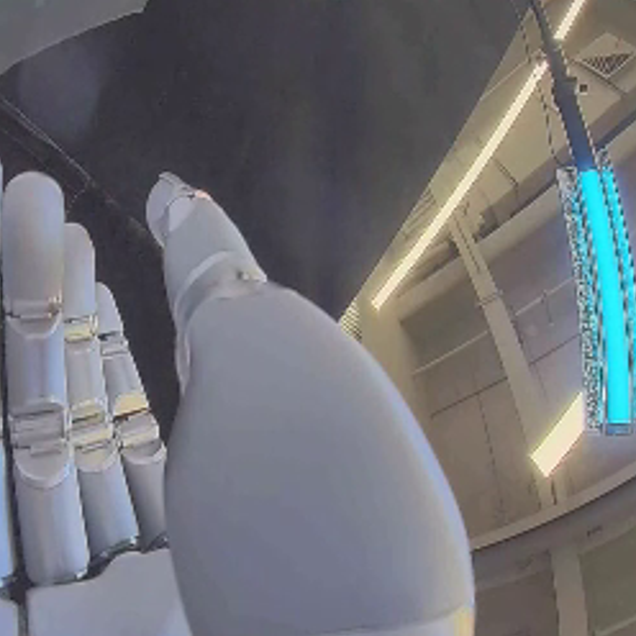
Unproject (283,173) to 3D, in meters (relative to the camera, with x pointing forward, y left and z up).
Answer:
(0.962, 0.087, 0.330)

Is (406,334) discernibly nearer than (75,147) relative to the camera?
No

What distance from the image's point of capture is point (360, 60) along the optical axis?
84.7cm

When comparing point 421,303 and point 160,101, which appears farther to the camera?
point 421,303

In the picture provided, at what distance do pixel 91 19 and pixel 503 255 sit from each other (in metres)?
2.804

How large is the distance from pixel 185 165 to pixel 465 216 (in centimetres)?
245.8

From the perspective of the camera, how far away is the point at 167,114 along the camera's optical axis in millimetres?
776

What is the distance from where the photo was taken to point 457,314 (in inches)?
112.31

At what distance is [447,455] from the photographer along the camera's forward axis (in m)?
2.497

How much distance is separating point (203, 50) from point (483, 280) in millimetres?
2261

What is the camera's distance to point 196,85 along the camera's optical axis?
0.762 meters

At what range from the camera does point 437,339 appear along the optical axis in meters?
2.899

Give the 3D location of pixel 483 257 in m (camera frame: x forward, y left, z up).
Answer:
(2.587, -1.281, 0.364)

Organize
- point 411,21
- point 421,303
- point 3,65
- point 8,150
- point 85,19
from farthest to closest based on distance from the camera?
point 421,303, point 411,21, point 8,150, point 85,19, point 3,65

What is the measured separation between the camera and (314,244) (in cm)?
112.1

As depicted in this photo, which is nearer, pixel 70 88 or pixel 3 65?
pixel 3 65

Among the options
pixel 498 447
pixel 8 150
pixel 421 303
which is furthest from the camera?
pixel 421 303

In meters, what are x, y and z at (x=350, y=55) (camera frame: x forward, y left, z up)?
(0.832, -0.115, 0.543)

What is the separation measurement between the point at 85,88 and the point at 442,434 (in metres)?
2.717

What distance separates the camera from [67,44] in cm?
59.0

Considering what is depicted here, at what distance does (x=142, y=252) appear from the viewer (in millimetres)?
870

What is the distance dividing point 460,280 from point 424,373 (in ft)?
2.175

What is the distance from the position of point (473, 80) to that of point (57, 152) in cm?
121.4
